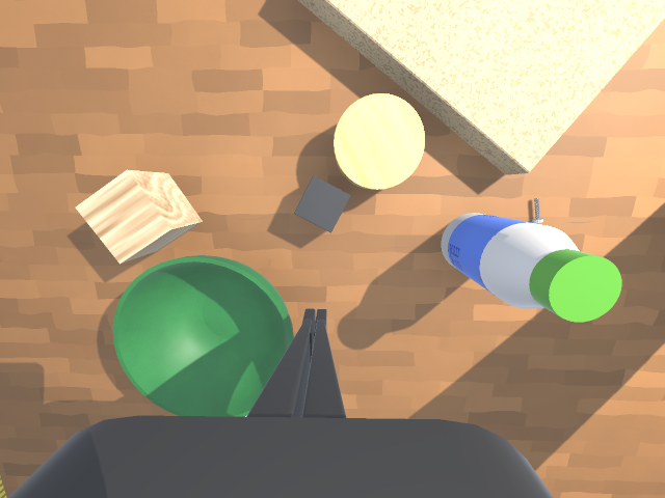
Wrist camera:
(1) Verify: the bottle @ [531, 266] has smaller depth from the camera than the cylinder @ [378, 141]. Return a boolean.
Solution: true
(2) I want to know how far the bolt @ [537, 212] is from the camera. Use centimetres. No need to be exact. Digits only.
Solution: 22
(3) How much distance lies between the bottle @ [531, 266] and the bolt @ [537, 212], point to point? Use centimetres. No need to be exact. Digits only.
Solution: 11
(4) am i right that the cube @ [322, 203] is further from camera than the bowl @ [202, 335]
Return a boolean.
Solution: false
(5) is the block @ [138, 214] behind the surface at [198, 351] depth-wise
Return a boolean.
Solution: false
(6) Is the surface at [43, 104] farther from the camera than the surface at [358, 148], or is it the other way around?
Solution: surface at [43, 104]
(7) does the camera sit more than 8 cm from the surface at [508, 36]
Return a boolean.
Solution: true
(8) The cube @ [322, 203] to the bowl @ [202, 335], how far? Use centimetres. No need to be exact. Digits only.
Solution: 16
